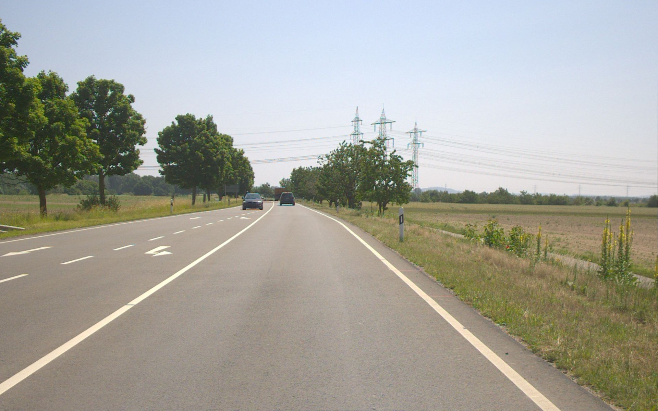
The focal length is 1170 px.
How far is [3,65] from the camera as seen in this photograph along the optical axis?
41.2 metres

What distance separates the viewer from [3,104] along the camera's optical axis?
42092mm

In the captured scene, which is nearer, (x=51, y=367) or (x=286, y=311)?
(x=51, y=367)

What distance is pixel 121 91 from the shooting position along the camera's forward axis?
73.2 meters

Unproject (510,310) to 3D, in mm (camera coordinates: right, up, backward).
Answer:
(2209, -1305, -14159)

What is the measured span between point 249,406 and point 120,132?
63872 mm

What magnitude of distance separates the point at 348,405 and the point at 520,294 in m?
9.12

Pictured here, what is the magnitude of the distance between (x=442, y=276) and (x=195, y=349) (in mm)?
10015

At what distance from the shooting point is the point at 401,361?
10.5 m

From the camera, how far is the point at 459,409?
8290 millimetres

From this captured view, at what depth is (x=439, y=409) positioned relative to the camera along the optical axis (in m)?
8.20

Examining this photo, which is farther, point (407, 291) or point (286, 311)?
point (407, 291)

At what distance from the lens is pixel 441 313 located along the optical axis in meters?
14.5

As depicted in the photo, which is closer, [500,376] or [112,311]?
[500,376]

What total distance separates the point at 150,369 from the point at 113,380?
2.07ft

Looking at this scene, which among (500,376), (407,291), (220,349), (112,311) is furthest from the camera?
(407,291)

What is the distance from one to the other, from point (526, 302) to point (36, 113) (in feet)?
100

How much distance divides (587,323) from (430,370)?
3.75 metres

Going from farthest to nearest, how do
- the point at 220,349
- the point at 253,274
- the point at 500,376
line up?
1. the point at 253,274
2. the point at 220,349
3. the point at 500,376

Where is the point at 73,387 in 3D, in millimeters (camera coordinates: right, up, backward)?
(-1967, -1439, -9109)

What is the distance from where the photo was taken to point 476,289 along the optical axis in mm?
17072

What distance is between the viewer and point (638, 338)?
11.5 meters

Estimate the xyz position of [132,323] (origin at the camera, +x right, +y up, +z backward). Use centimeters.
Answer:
(-220, -138, -1329)
